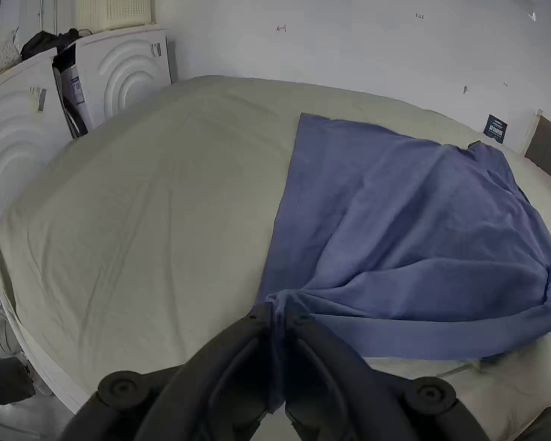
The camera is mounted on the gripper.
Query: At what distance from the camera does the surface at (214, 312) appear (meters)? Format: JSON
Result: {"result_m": 0.16}
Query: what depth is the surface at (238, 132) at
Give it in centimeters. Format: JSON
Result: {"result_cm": 37}
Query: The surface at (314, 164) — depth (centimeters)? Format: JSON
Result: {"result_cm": 29}
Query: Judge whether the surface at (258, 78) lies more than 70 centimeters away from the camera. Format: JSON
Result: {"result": true}
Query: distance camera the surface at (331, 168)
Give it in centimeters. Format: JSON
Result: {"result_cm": 29}
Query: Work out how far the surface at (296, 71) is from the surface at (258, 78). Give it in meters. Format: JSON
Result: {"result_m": 0.20}
